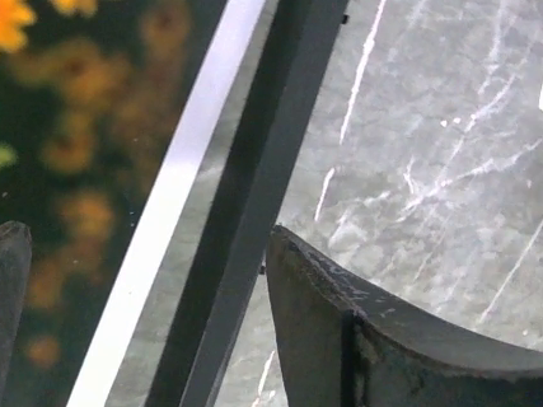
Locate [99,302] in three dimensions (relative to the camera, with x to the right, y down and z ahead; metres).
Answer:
(-0.074, 0.043, 0.231)

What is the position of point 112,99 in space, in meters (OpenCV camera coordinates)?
(-0.064, -0.042, 0.213)

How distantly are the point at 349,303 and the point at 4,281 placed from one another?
0.08 metres

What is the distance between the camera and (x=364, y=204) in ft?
1.02

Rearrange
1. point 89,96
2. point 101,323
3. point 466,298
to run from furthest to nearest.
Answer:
point 466,298, point 101,323, point 89,96

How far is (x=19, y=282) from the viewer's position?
133mm

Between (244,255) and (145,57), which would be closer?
(145,57)

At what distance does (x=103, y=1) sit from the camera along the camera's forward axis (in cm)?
20.2

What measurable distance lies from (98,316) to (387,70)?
0.19m

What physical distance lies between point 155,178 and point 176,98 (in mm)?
36

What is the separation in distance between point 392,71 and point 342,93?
1.35 inches

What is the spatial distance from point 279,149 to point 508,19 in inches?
7.38

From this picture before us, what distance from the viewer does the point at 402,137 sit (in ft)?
1.03

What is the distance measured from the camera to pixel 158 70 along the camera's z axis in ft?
0.73

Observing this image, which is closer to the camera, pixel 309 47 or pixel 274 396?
pixel 309 47

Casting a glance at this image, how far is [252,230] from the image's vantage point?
23.9 centimetres

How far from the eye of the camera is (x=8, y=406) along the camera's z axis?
21.7cm

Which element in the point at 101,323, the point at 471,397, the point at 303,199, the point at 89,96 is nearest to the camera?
the point at 471,397

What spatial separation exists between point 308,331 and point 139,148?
139 mm

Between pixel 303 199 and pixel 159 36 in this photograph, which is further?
pixel 303 199

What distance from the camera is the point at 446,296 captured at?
1.203 feet

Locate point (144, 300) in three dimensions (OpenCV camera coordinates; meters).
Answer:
(-0.058, 0.044, 0.244)

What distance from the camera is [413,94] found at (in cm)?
31.2
